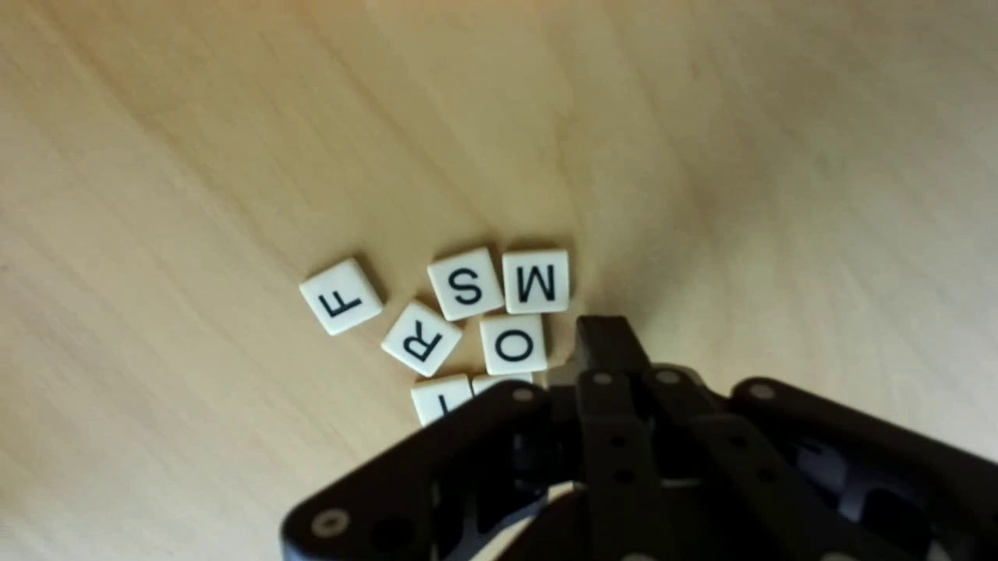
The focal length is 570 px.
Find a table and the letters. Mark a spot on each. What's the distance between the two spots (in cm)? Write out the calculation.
Table: at (156, 435), depth ≈ 19.2 cm
Letters: at (422, 338), depth ≈ 17.1 cm
Difference in the image plane ≈ 9.9 cm
Depth difference = 19.2 - 17.1 = 2.1 cm
Straight-line distance = sqrt(difference in the image plane^2 + depth difference^2) = sqrt(9.9^2 + 2.1^2) = 10.1 cm
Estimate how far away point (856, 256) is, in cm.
16.2
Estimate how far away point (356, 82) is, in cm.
15.2
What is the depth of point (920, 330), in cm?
16.8
